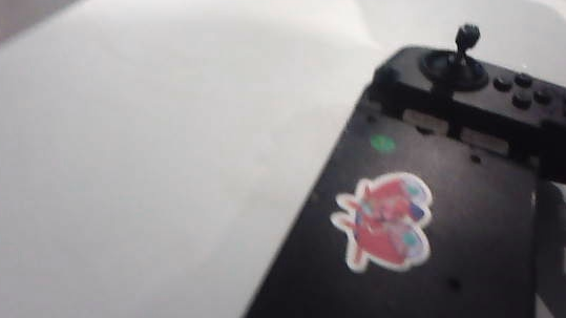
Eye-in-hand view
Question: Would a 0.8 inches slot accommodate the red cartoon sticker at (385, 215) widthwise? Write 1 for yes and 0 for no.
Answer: 0

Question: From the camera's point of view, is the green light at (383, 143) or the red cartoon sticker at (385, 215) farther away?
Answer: the green light

